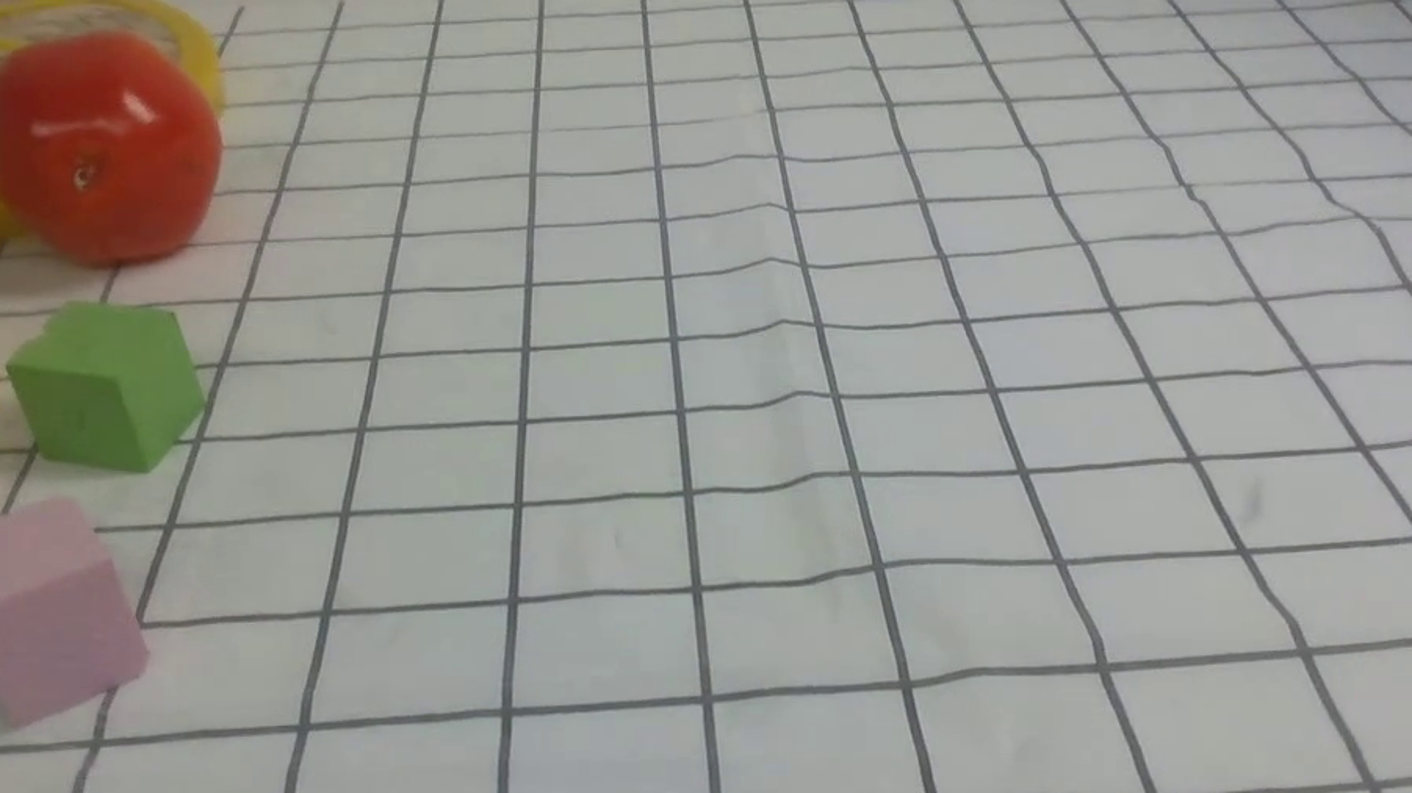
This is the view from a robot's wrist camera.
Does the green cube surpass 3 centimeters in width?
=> yes
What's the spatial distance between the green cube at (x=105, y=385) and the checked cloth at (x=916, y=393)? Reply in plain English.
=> roughly 23.8 centimeters
